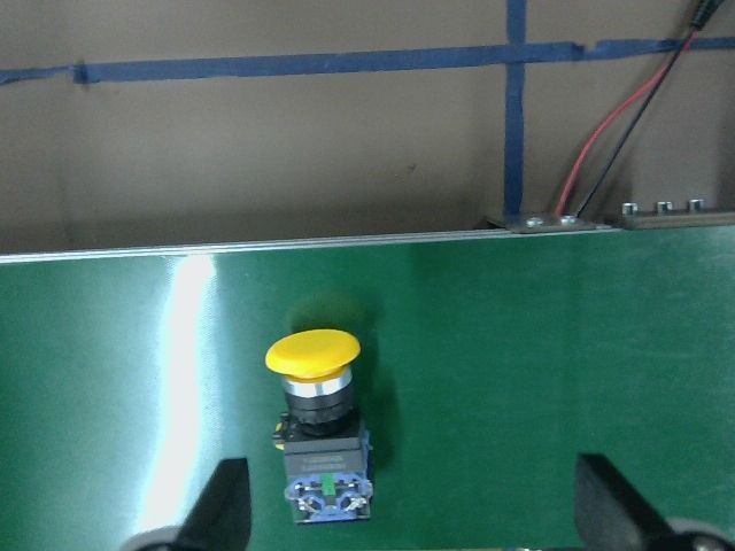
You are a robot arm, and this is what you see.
> Say the depth of the surface at (311,88). (in centimetres)
28.7 cm
> Estimate the camera's range to the yellow button at (319,436). (in centimetres)
22.2 cm
> What's the z-distance of the surface at (179,113) from the camera? (in centimetres)
29.2 cm
> Distance of the surface at (79,442) from the lens? (in centimetres)
25.6 cm
> The surface at (428,200) and the surface at (486,323): which is further from the camera?
the surface at (428,200)
> depth of the surface at (15,375)
(in centimetres)
25.2 cm
> Guess how far the surface at (25,387) is from the lens. (in centimetres)
25.3 cm
> Find the real distance, not the image one, between the surface at (428,200) and the yellow button at (319,436). (in centimetres)
14.2 cm
